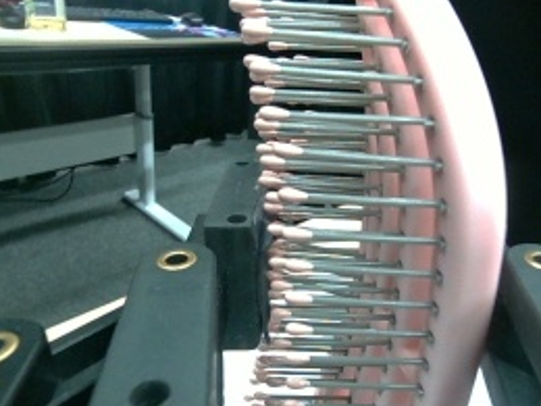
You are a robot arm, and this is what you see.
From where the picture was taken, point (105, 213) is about 1.831 meters away.
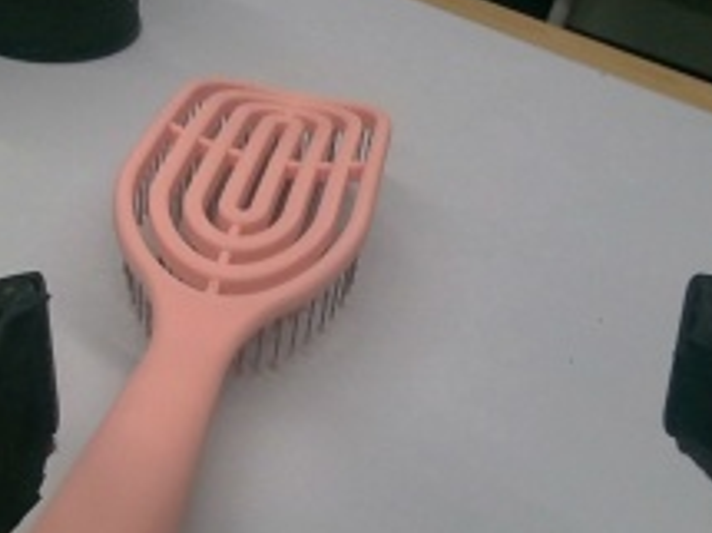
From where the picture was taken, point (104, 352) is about 0.193 meters away.
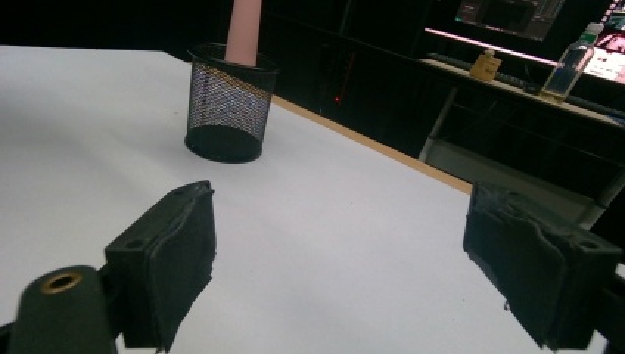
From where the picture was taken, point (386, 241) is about 0.277 meters away.
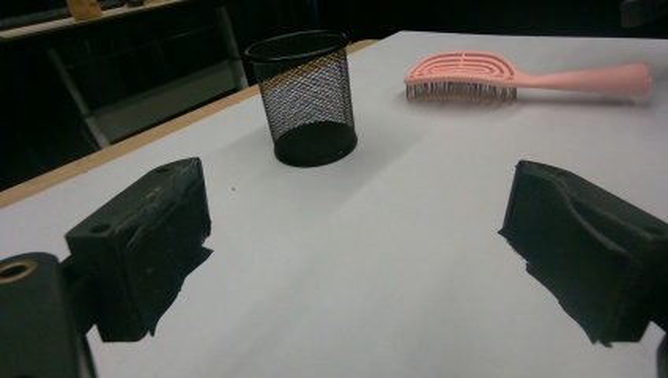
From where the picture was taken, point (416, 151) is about 0.315 meters away.
